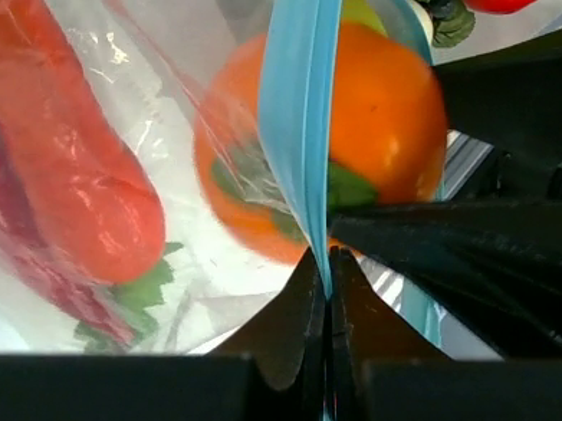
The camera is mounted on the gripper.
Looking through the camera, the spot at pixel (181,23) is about 28 centimeters away.
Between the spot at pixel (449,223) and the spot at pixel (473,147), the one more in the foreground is the spot at pixel (449,223).
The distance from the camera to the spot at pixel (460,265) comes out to 15 centimeters.
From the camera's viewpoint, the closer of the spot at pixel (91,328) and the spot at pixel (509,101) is the spot at pixel (509,101).
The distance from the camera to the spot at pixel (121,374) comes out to 4 centimeters.
